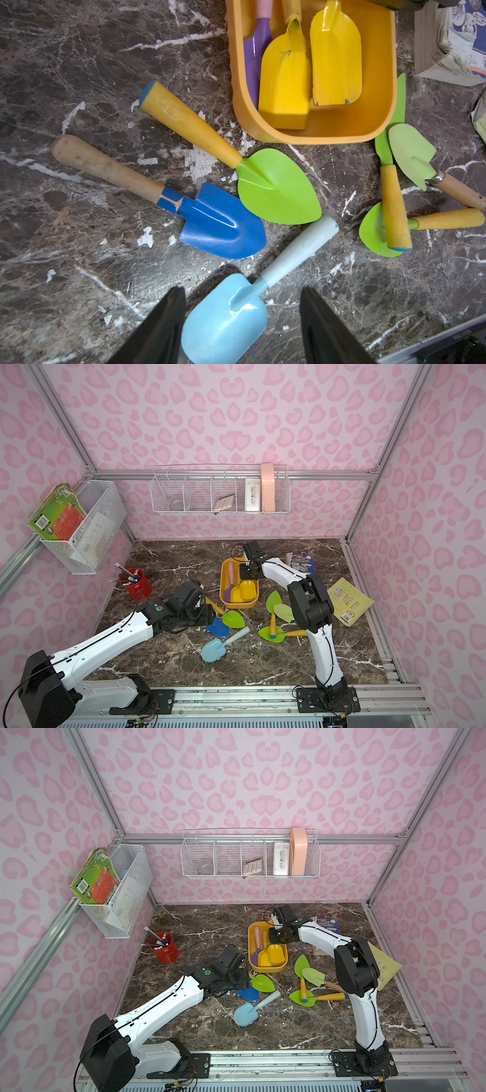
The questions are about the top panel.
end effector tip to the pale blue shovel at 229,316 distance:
15.1 centimetres
